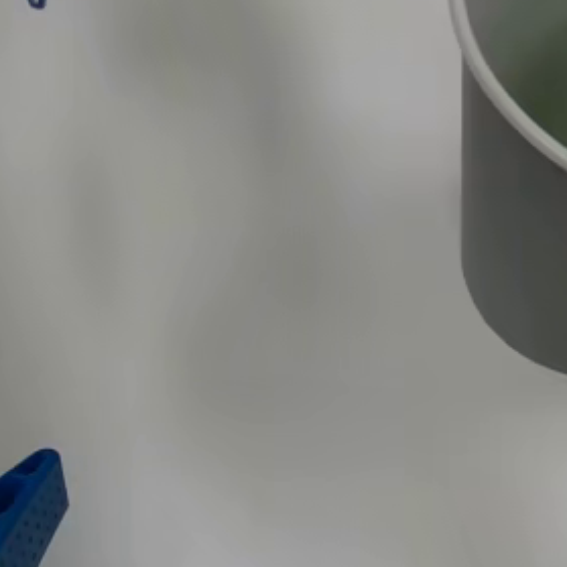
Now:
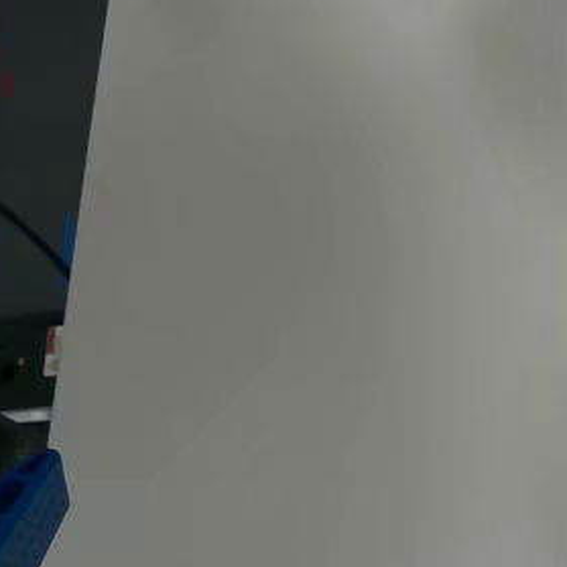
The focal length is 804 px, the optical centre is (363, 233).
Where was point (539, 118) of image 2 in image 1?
[253, 477]
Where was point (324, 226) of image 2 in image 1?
out of view
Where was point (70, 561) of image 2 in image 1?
out of view
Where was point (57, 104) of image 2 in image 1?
out of view
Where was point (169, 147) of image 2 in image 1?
out of view
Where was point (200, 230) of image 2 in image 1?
out of view
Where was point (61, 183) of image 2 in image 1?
out of view
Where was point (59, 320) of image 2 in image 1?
out of view
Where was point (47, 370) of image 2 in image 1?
out of view
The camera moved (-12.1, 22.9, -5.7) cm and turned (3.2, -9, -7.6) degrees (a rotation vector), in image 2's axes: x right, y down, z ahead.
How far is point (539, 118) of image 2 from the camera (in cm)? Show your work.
Same point in image 1: (253, 477)
Lens distortion: small
Corrected for the turn = (253, 477) rotated by (-3.2, 9, 7.6) degrees = (344, 515)
Parallax in y = 515 − 118 = 397 px
Pixels from centre = 515 − 233 = 282 px
Depth = (focal length × move down − pixels from centre × move ahead) ÷ parallax = (804 × 22.9 − 282 × (-5.7)) ÷ 397 = (18411.6 − (-1607.4)) ÷ 397 = 20019 ÷ 397 = 50.4 cm
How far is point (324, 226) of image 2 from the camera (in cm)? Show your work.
Same point in image 1: out of view, so can't triangulate
Estimated depth ≈ 46.8 cm
